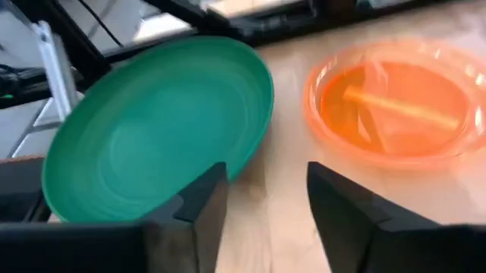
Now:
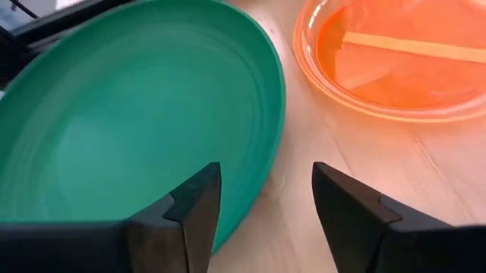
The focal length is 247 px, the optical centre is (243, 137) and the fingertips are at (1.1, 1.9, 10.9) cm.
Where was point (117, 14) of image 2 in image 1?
[171, 48]
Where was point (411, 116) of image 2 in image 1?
[386, 159]
